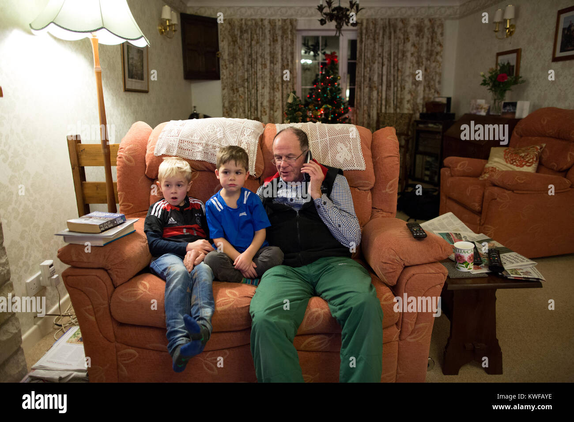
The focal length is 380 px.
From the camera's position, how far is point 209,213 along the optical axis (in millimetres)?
1705

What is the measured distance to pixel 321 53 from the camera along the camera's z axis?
222 inches

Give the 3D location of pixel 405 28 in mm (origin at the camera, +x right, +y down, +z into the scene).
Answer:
(1683, -2583, 5441)

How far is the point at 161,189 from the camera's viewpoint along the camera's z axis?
1.78 m

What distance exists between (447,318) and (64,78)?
2572 mm

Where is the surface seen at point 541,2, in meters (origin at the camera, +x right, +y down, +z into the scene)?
(2.54, -2.08, 3.84)

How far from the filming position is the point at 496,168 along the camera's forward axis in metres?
3.13

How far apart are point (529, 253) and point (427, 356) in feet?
6.06

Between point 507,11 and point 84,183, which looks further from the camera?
point 507,11

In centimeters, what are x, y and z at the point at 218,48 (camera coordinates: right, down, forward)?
(-97, -230, 545)

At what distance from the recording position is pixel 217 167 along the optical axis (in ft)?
5.68

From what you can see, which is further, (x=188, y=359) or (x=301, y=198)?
(x=301, y=198)

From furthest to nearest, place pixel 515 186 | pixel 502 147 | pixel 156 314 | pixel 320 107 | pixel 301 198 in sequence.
pixel 320 107
pixel 502 147
pixel 515 186
pixel 301 198
pixel 156 314

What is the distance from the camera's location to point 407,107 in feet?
18.7

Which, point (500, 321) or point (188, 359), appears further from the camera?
point (500, 321)

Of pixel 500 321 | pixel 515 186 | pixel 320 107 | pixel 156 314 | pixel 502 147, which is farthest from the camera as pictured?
pixel 320 107

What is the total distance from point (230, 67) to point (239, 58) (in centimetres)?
18

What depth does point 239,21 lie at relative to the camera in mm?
5375

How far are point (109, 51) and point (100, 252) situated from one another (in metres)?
2.06

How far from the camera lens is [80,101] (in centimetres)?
239

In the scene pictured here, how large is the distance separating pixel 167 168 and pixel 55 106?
37.5 inches

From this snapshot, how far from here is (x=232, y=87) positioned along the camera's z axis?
5.60 metres
